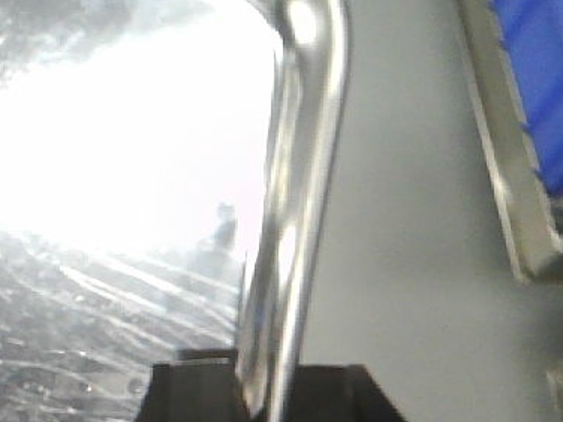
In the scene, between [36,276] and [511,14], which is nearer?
[36,276]

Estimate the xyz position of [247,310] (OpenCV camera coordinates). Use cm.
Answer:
(-0.7, 2.0, 14.9)

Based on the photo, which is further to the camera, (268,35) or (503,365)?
(503,365)

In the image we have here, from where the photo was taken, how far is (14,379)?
0.16 metres

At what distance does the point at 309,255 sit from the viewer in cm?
13.1

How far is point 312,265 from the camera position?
5.10 inches

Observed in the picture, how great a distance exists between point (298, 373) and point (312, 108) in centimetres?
6.1

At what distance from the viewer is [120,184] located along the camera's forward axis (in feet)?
0.55

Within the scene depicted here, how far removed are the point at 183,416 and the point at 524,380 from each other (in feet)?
3.67

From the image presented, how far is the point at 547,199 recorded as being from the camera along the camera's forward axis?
3.151ft

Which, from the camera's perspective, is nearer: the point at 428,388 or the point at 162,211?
the point at 162,211

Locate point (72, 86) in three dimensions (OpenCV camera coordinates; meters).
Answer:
(-0.048, -0.029, 0.170)

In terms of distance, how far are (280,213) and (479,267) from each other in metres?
0.97

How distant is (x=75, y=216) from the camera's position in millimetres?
164

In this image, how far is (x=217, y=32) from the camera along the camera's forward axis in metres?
0.17

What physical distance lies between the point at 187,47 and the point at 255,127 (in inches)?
0.99

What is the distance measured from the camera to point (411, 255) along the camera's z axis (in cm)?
102.4
